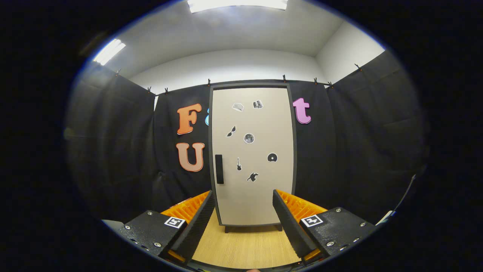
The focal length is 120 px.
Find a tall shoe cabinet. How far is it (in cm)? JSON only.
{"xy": [252, 158], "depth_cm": 44.0}
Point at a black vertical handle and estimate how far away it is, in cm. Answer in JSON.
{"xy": [219, 169], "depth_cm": 44.0}
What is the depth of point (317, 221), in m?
0.061
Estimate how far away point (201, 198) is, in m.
0.126
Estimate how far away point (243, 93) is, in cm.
44.5
